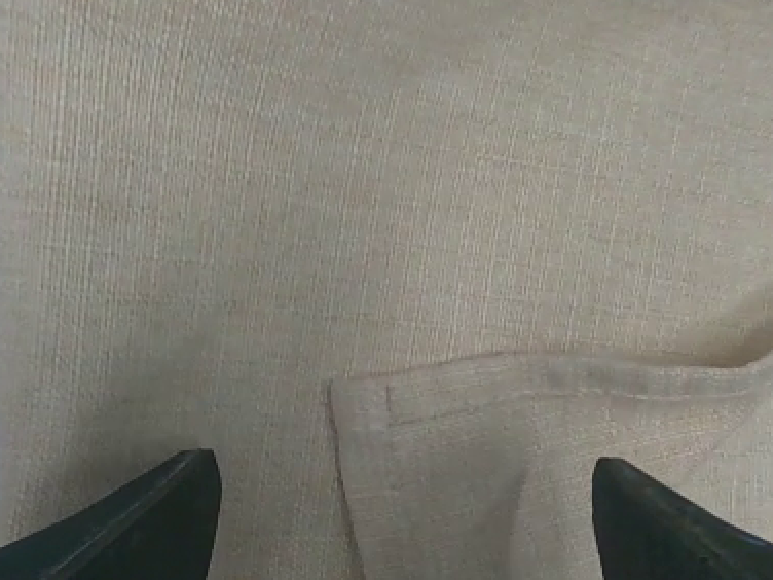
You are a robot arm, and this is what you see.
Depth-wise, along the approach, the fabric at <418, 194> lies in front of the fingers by 5.1 centimeters.
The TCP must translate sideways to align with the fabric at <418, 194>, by 0.3 centimeters to the right.
